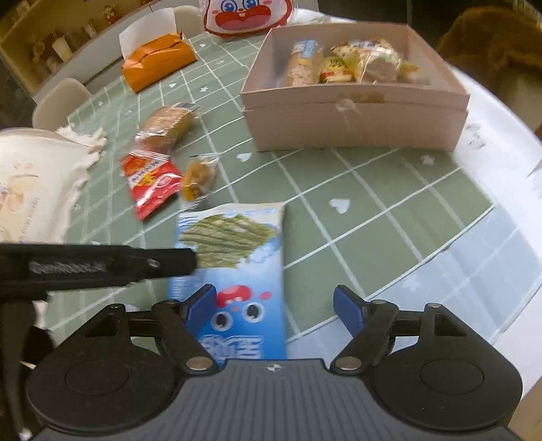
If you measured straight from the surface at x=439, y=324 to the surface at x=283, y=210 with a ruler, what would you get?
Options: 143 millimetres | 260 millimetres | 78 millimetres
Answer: 143 millimetres
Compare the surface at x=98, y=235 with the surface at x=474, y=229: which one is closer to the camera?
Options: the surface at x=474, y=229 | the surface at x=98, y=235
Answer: the surface at x=474, y=229
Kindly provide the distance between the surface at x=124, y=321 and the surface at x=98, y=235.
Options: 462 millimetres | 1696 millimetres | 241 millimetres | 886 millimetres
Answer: 241 millimetres
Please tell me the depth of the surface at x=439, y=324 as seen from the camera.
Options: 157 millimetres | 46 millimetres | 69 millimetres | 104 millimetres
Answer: 69 millimetres
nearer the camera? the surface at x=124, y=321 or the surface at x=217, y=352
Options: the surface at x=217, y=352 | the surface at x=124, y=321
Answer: the surface at x=124, y=321
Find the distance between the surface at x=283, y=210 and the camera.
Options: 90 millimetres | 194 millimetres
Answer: 194 millimetres
